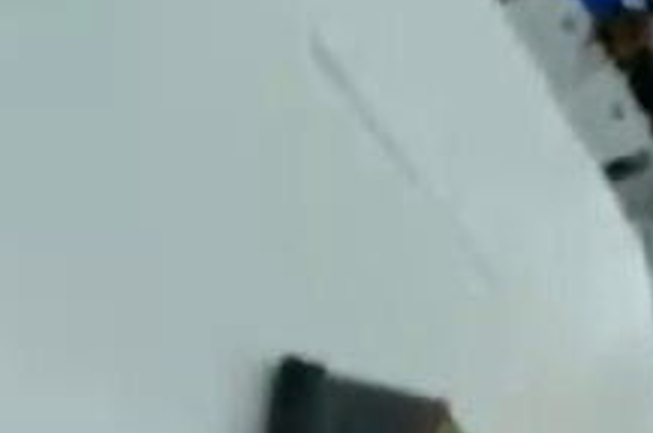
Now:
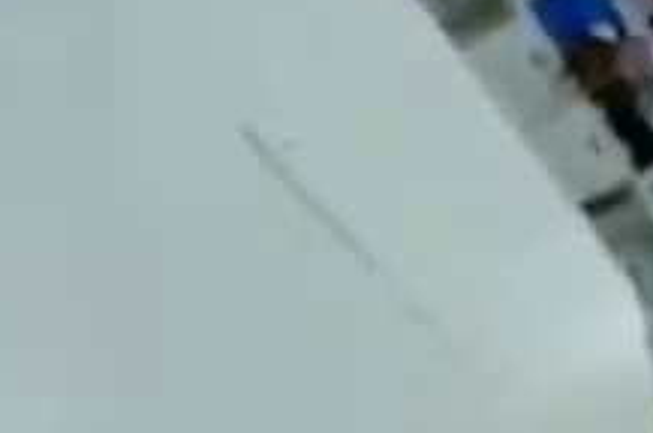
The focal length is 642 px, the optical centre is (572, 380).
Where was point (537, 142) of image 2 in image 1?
[563, 103]
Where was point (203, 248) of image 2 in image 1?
[270, 134]
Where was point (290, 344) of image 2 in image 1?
[338, 229]
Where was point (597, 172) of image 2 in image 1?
[618, 138]
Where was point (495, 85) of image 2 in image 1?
[528, 41]
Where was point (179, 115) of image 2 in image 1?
[254, 20]
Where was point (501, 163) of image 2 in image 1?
[529, 110]
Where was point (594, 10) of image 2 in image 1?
out of view
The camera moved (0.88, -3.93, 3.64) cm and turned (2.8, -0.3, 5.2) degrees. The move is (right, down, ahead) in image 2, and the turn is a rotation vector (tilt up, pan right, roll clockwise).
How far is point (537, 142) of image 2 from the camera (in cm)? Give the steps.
In image 1: (563, 103)
Lens distortion: too large to triangulate
Depth ≈ 231.8 cm
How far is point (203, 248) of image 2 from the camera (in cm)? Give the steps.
In image 1: (270, 134)
Lens distortion: too large to triangulate
Depth ≈ 27.9 cm
